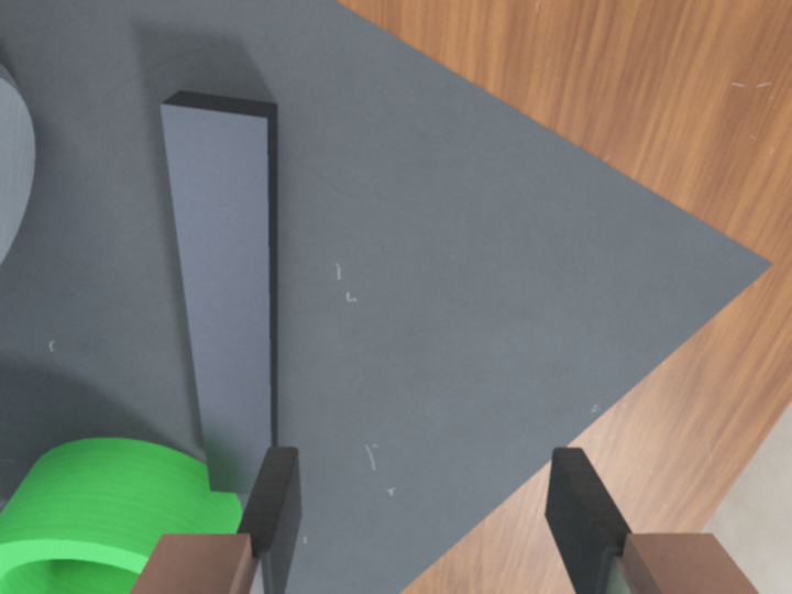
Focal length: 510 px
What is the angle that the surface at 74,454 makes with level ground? About 90 degrees
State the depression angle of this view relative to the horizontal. About 55 degrees
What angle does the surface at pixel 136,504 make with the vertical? About 0 degrees
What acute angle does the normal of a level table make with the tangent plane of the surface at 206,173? About 90 degrees
